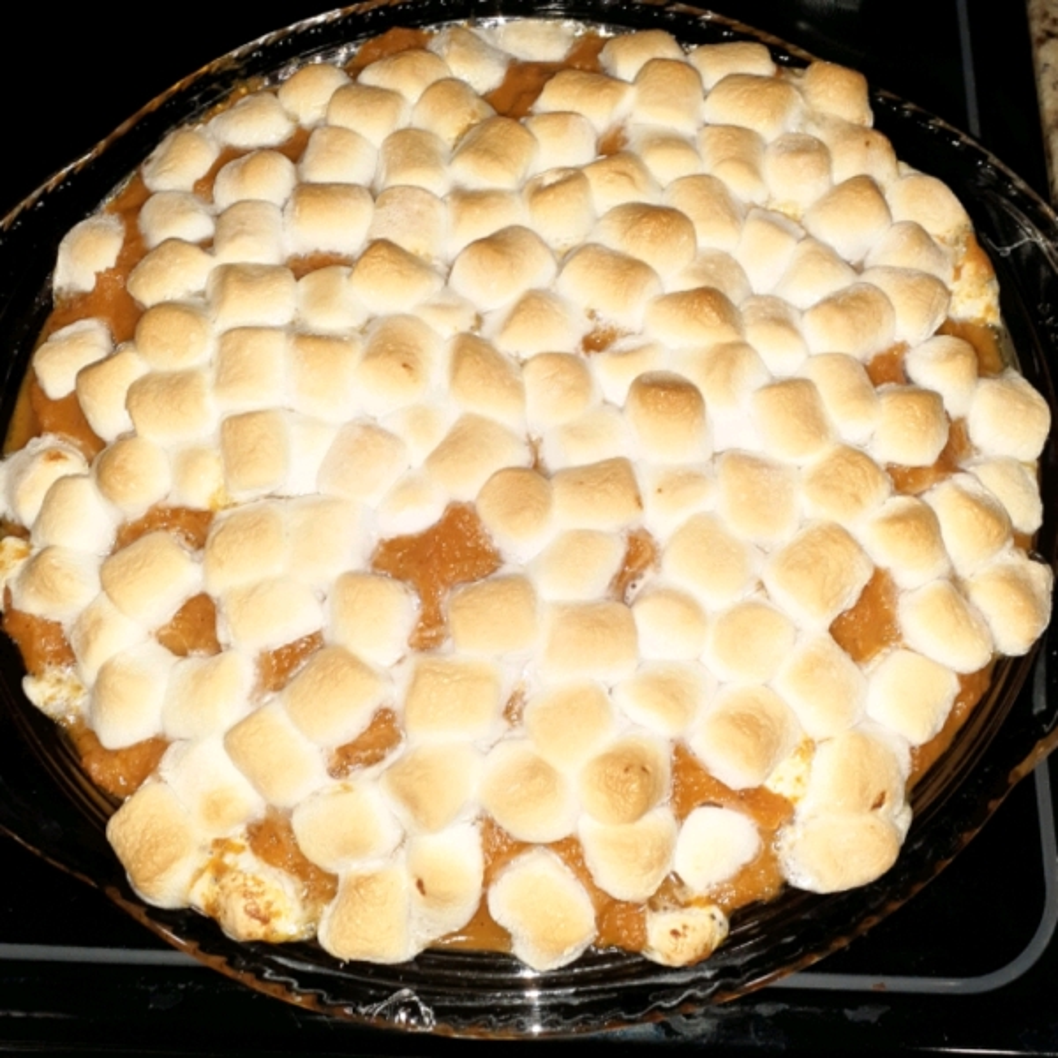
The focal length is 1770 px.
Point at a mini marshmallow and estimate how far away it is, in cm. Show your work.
Position in the image: (71, 355)
Edge pixels: (41, 385), (104, 323)
Apparent span = sqrt((104 - 41)^2 + (385 - 323)^2) = 88 px
Actual span ≈ 1.7 cm
Depth = focal length * actual span / apparent span = 1770 * 1.7 / 88 = 34.2 cm
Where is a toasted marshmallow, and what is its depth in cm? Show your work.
Position in the image: (542, 910)
Edge pixels: (517, 859), (568, 961)
Apparent span = sqrt((568 - 517)^2 + (961 - 859)^2) = 114 px
Actual span ≈ 2.0 cm
Depth = focal length * actual span / apparent span = 1770 * 2.0 / 114 = 31.1 cm
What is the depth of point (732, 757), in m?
0.304
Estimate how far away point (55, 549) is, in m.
0.327
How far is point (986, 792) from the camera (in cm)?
32.2
